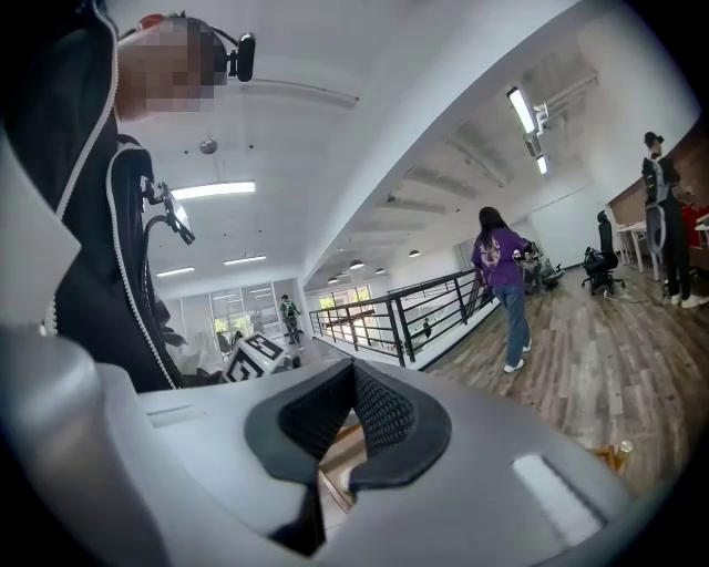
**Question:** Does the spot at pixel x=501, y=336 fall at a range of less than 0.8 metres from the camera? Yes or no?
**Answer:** No

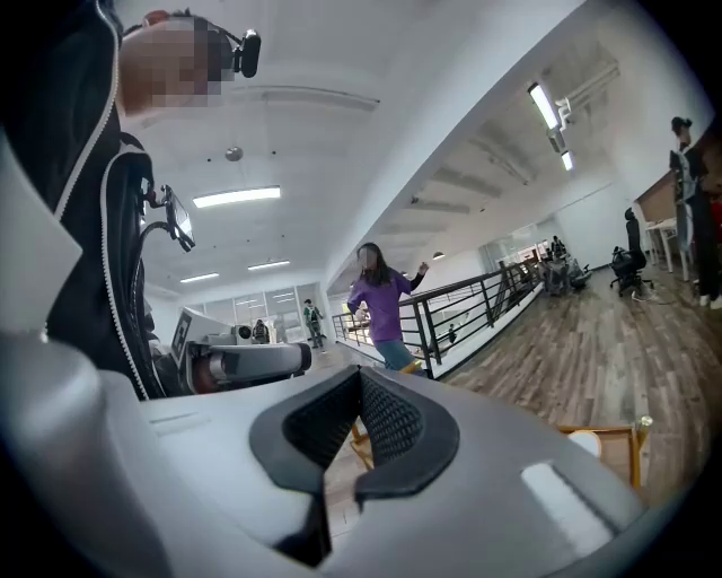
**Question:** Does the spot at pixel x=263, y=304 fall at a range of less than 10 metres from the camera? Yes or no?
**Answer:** Yes

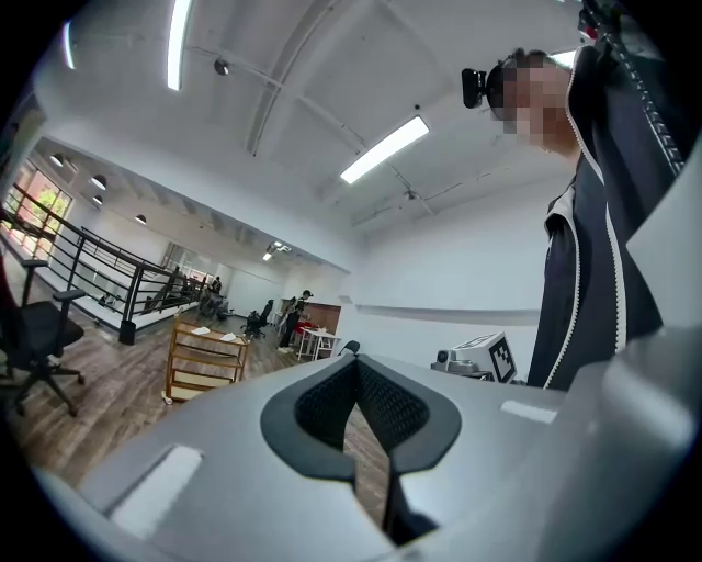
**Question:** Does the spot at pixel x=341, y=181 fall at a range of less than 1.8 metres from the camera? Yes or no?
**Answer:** No

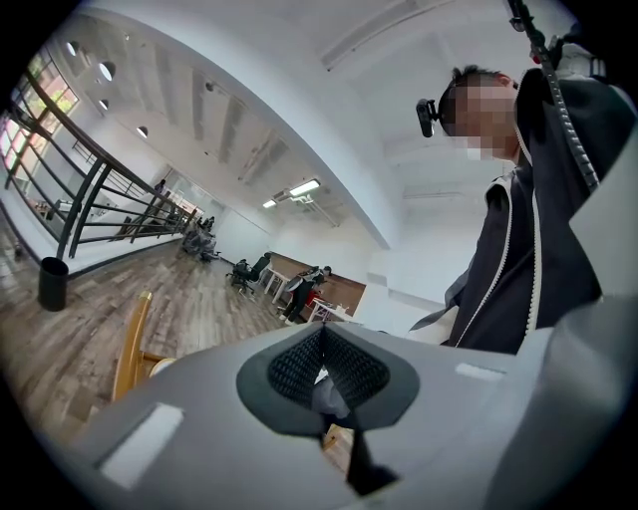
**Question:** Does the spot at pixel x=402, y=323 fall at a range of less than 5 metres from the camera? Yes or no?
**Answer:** Yes

